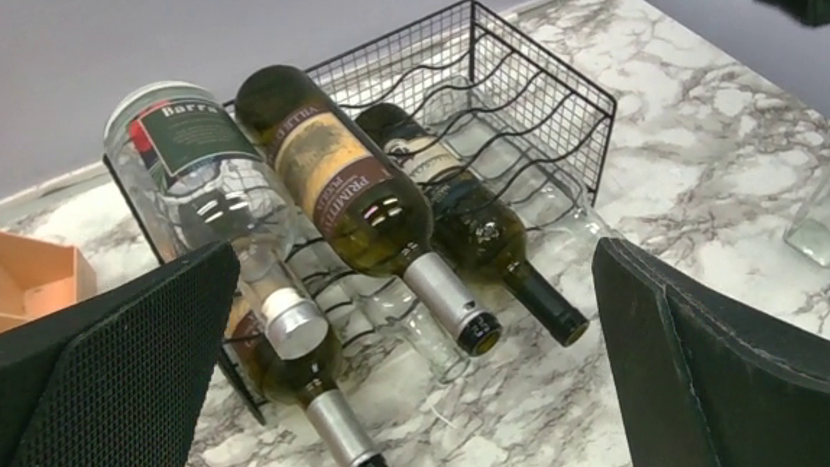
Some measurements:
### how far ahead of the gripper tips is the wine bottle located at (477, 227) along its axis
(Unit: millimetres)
223 millimetres

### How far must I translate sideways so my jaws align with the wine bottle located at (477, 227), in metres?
right by 0.038 metres

